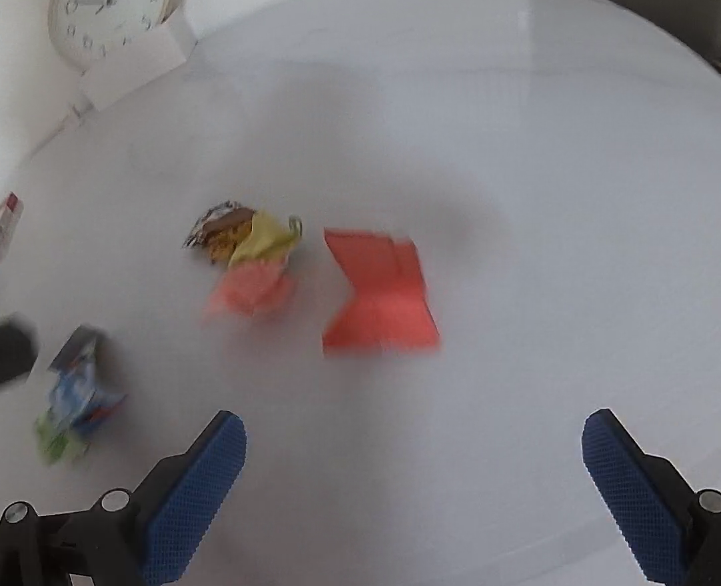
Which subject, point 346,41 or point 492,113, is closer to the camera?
point 492,113

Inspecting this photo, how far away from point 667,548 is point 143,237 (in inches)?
15.19

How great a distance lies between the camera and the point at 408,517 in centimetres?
16.6

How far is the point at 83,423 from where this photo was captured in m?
0.225

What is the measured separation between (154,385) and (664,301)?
0.313m

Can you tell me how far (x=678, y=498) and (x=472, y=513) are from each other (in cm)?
11.9

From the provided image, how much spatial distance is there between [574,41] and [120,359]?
507 mm

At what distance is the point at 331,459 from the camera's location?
19.0 centimetres

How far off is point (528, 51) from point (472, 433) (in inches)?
14.13

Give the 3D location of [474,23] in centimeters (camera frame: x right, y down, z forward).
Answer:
(12.1, -31.2, 38.5)

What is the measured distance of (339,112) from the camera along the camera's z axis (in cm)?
33.8

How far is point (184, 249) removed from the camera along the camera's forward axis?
29.9 centimetres

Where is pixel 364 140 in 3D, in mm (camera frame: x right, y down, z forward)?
(1, -119, 306)

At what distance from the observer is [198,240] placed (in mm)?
276

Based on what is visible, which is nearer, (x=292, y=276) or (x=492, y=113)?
(x=292, y=276)

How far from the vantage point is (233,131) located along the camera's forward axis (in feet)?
1.217

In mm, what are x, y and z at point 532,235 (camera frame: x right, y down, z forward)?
(99, -34, 223)

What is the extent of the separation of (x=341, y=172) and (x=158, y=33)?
496 millimetres

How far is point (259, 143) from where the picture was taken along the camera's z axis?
13.56 inches

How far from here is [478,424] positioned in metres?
0.180

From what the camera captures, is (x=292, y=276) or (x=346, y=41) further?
(x=346, y=41)

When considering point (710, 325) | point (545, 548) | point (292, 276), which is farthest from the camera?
point (292, 276)

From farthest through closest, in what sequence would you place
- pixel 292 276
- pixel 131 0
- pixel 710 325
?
1. pixel 131 0
2. pixel 292 276
3. pixel 710 325
